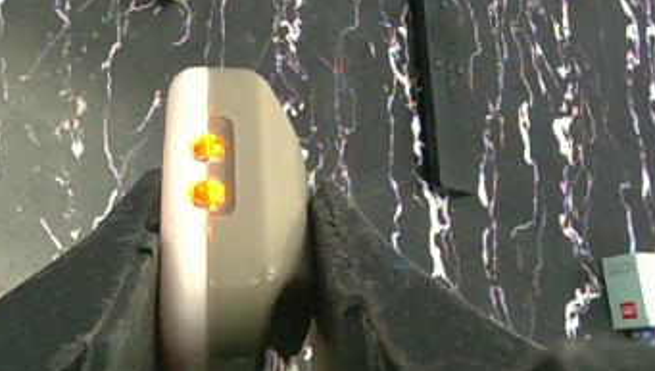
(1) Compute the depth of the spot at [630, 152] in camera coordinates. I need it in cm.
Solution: approx. 78 cm
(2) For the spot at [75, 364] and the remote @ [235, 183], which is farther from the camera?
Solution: the remote @ [235, 183]
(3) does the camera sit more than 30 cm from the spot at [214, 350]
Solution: no
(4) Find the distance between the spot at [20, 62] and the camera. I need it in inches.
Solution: approx. 15 in
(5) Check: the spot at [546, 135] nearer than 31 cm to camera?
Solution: no
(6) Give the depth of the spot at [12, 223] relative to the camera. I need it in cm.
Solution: approx. 37 cm
